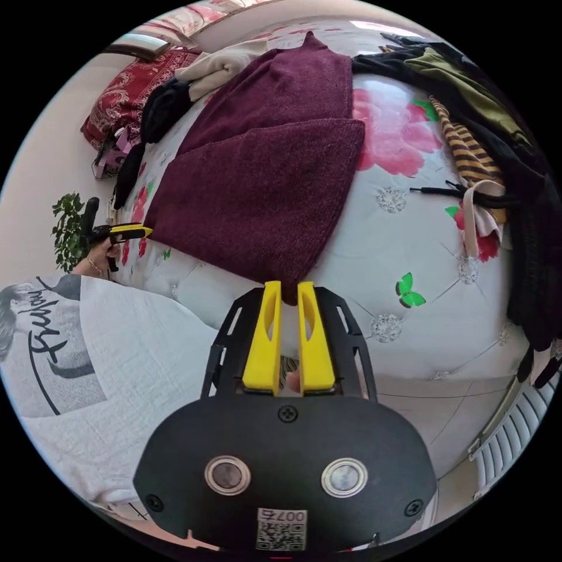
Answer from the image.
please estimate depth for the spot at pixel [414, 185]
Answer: Estimated at 12.8cm.
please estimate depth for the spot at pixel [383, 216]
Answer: Estimated at 14.9cm.
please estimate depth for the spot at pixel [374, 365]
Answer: Estimated at 16.0cm.
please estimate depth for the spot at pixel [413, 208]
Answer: Estimated at 13.2cm.
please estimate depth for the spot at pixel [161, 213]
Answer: Estimated at 30.0cm.
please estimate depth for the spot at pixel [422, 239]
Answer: Estimated at 13.1cm.
